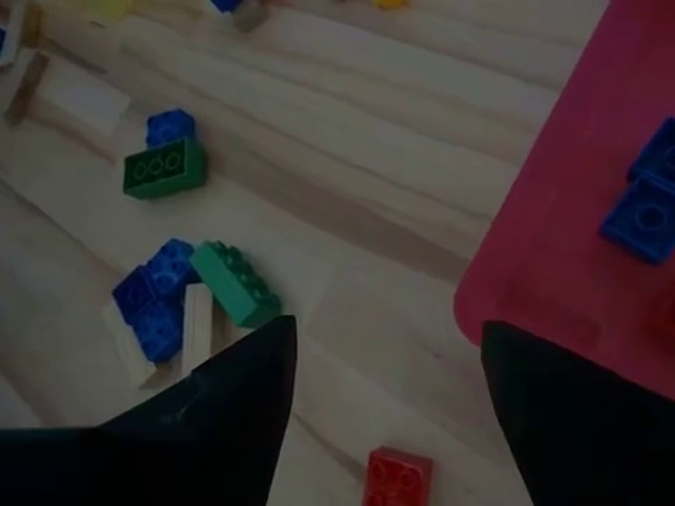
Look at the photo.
(1) the depth at the small red block at pixel 398,471, in mm?
Solution: 248 millimeters
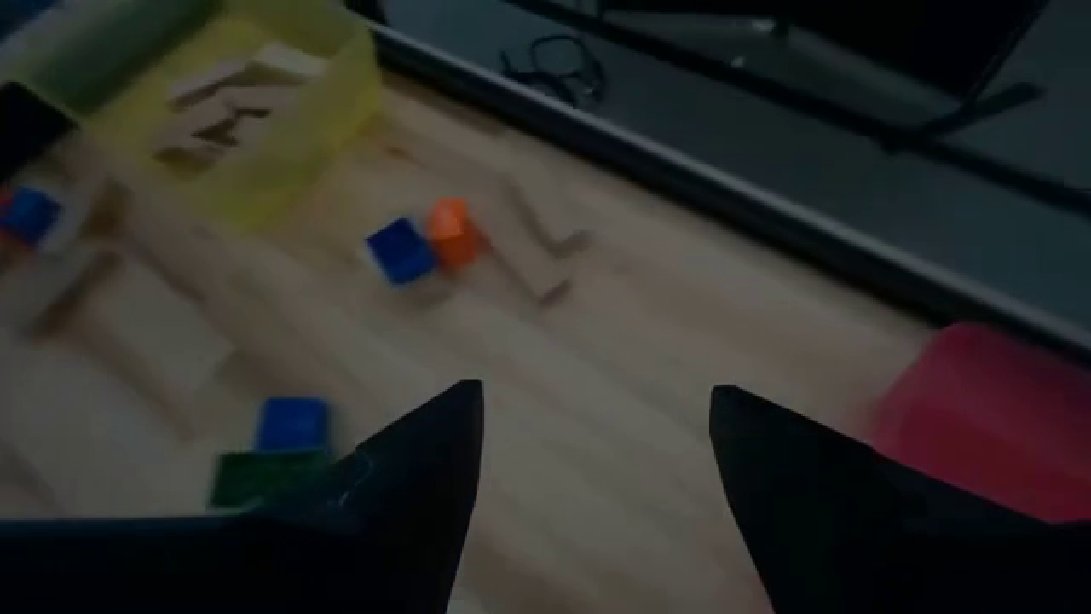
(2) the depth at the blue block at pixel 294,425, in mm?
Solution: 325 millimeters
